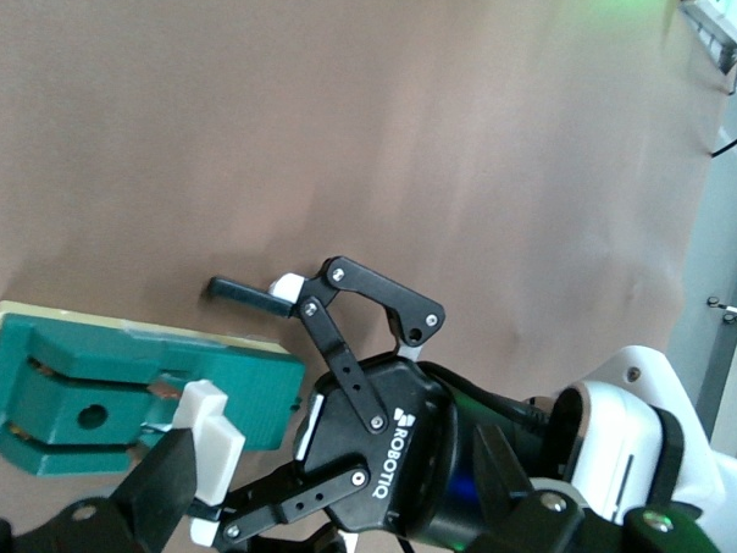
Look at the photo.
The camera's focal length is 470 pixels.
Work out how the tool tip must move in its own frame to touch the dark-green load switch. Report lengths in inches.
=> Left 3.2 inches, then up 0.8 inches, then back 0.5 inches.
